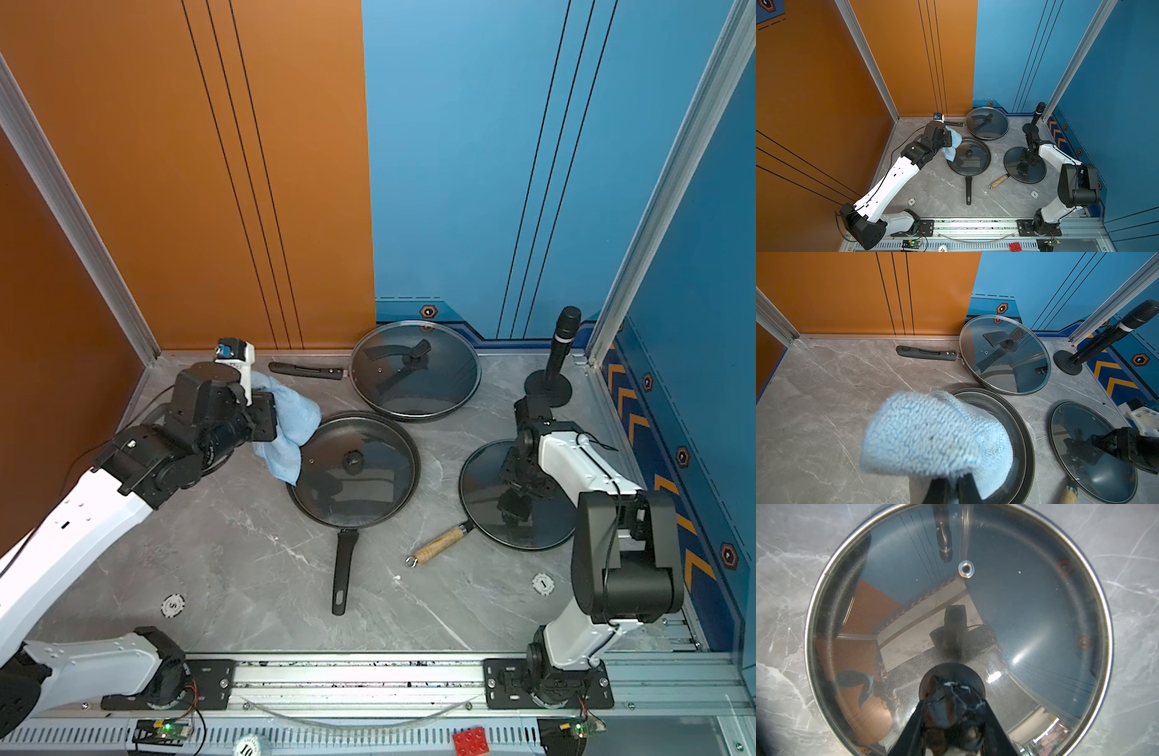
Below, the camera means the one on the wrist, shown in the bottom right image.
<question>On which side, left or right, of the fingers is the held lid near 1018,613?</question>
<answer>right</answer>
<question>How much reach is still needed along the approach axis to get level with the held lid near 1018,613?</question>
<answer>approximately 2.0 in</answer>
